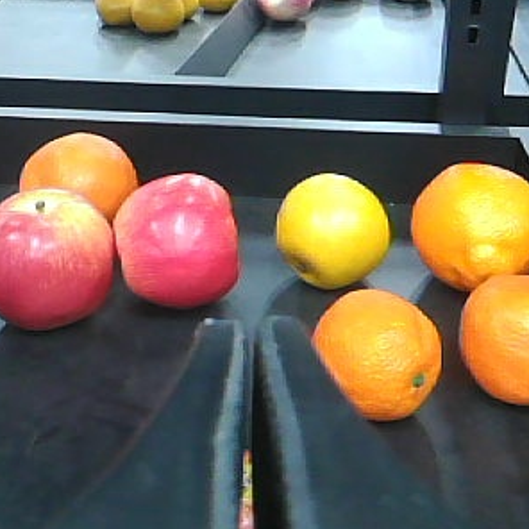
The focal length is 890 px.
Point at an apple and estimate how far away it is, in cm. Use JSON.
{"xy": [43, 245], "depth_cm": 56.9}
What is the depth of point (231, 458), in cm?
8.6
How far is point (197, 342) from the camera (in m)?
0.107
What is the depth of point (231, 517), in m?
0.073
